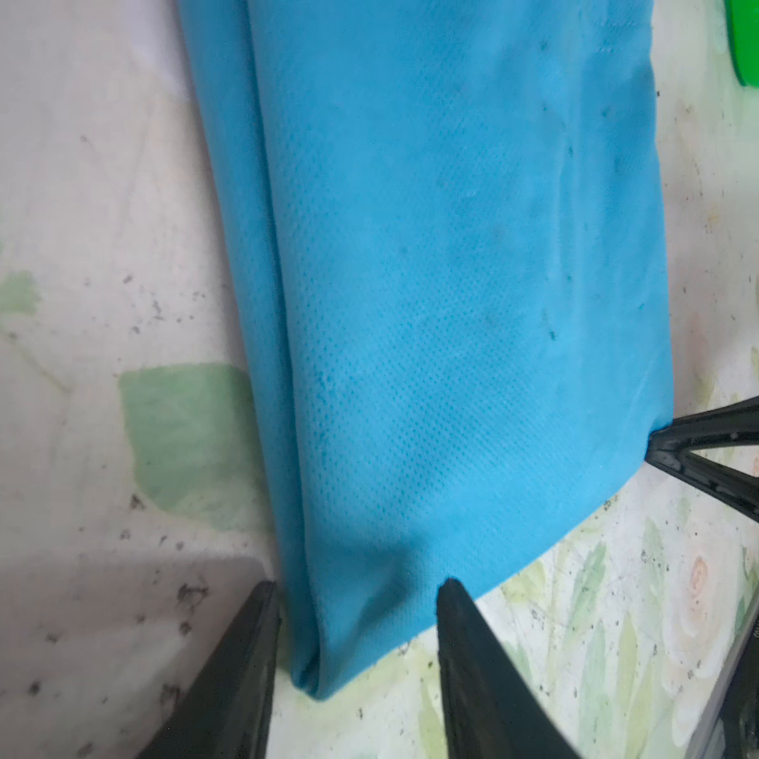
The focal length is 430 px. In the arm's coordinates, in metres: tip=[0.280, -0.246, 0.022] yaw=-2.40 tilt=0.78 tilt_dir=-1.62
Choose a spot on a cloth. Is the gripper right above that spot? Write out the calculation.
Cloth: at (431, 140)
Where the gripper would land: (344, 603)
Error right in the image ≈ 0.016 m
Error up in the image ≈ 0.101 m
Image right, in the arm's axes = (cos(yaw), sin(yaw)) = (cos(-2.40), sin(-2.40)) = (-0.737, -0.675)
Image up, in the arm's axes = (-sin(yaw), cos(yaw)) = (0.675, -0.737)
Move = error right × image right + error up × image up = 0.016 × (-0.737, -0.675) + 0.101 × (0.675, -0.737) = (0.056, -0.085) m
Goal = tip + move = (0.280, -0.246) + (0.056, -0.085) = (0.336, -0.331) m
Distance to move = √(0.056² + (-0.085)²) = 0.102 m
Lined up (within 0.02 m)? 0.102 ≥ 0.02, so no
